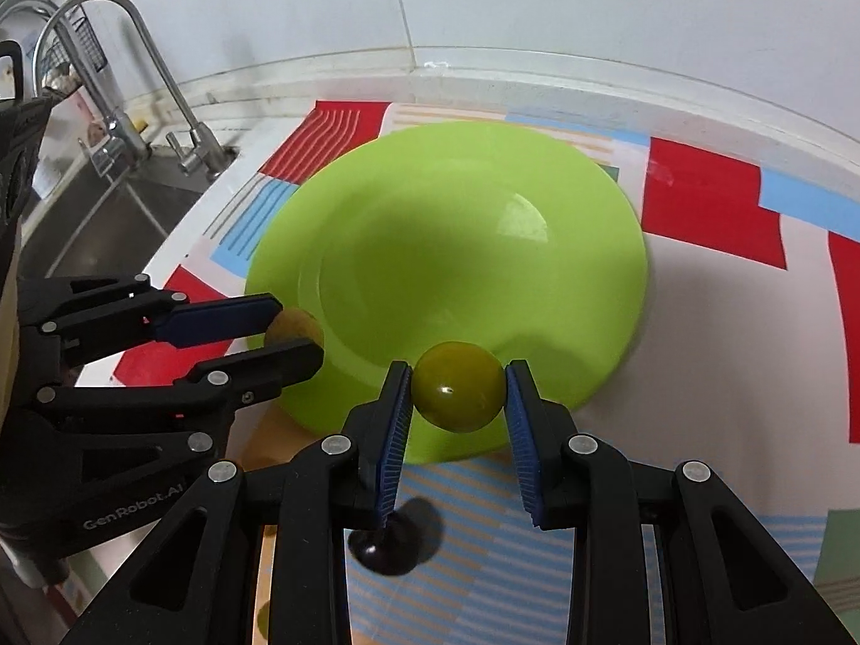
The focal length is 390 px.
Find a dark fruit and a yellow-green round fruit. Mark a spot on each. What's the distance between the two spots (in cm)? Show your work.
Dark fruit: pixel (390, 543), depth ≈ 11.2 cm
Yellow-green round fruit: pixel (459, 387), depth ≈ 10.2 cm
Gap across the image ≈ 7.1 cm
Depth gap = 11.2 - 10.2 = 1.0 cm
Total distance = √(gap across the image² + depth gap²) = √(7.1² + 1.0²) = 7.2 cm
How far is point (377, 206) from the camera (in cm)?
23.5
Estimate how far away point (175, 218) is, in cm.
32.0
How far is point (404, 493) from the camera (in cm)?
14.1
